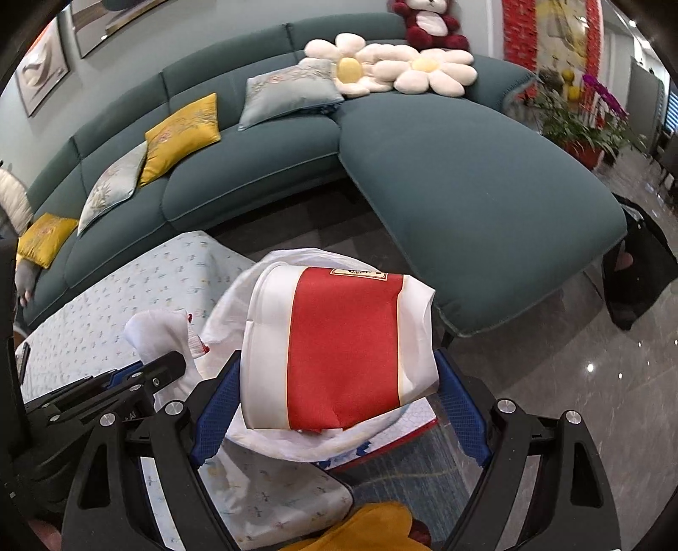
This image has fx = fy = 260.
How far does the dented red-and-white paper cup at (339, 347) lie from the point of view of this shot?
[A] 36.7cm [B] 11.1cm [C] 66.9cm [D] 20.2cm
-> B
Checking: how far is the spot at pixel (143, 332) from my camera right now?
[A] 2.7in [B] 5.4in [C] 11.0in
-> B
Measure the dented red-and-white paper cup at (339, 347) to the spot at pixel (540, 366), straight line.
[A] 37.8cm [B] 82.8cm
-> B
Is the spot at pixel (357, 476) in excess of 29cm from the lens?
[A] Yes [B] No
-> A
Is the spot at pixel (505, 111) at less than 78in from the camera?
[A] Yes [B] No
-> A
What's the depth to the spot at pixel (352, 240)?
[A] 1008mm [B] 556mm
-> A
